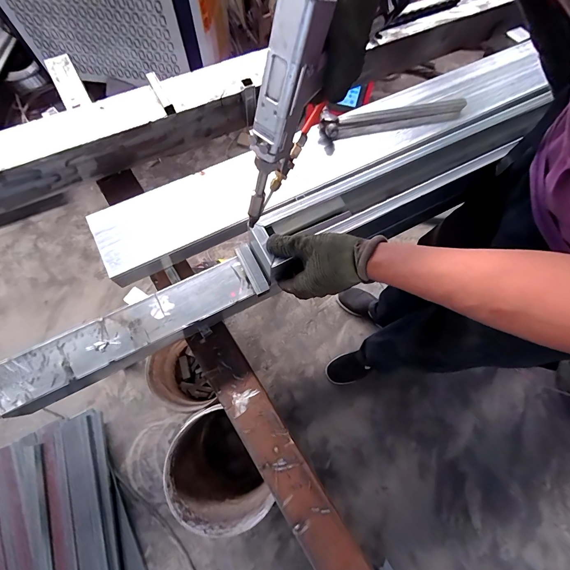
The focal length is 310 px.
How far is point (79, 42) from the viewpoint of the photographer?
4.332ft

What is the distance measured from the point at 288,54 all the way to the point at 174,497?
0.941 meters

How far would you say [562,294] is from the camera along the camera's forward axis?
26.7 cm

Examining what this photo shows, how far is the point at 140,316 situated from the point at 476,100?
2.884ft

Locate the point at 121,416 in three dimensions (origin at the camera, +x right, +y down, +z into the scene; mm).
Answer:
(-595, 481, 1125)

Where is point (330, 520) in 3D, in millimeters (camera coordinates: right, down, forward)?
(77, 401, 527)

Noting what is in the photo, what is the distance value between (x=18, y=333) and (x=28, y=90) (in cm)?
119.9

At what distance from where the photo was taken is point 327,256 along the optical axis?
40.7 centimetres

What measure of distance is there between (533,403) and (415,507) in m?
0.627

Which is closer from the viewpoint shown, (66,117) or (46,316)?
(66,117)

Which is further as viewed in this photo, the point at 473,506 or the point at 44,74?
the point at 44,74

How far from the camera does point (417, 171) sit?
0.568 meters

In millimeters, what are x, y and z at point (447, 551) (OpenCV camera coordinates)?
(559, 917, 1062)

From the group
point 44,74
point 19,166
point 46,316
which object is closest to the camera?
point 19,166

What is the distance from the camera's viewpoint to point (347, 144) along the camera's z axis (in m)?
0.679

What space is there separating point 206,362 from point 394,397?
867mm

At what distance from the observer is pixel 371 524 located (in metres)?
1.077

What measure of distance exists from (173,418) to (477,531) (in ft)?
3.760

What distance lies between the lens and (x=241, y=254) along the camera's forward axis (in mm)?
537

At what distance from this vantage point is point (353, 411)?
118.1 cm

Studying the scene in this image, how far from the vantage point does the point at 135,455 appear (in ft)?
3.567

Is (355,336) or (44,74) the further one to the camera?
(44,74)

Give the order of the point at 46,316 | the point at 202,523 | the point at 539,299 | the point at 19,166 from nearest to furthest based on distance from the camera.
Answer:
the point at 539,299 → the point at 19,166 → the point at 202,523 → the point at 46,316
